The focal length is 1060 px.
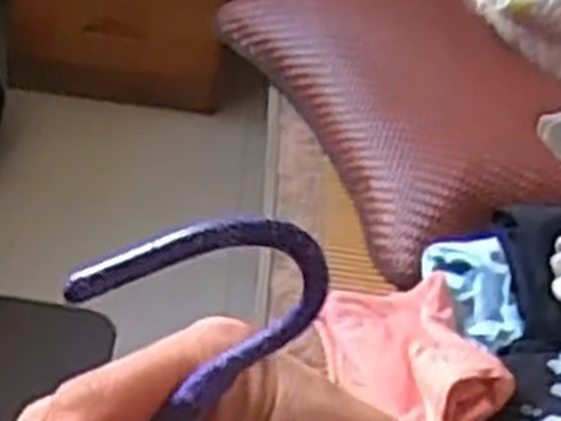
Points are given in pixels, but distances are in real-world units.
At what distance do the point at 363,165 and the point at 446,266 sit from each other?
0.137 meters

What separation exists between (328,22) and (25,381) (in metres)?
0.674

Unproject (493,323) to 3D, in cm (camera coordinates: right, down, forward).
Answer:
(16.1, 8.5, 83.9)

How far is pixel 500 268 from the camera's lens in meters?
0.859

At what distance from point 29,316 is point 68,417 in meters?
1.289

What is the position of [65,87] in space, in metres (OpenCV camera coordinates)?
(-0.409, -0.234, 1.987)

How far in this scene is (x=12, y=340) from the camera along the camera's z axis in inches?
57.72

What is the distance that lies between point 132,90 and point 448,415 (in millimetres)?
1492

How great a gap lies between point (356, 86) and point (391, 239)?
0.211 metres

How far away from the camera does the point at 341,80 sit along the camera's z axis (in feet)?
3.564

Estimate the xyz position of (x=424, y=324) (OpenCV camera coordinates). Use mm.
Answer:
(107, 85, 824)

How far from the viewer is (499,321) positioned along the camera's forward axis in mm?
842

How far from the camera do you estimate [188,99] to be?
2175 millimetres

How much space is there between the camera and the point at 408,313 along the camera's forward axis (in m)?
0.848

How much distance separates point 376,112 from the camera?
1.063 m

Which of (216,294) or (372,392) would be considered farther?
(216,294)

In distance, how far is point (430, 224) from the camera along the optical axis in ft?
3.045

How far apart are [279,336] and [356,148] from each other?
0.743m

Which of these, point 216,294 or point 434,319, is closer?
point 434,319

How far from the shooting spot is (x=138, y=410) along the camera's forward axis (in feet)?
0.827
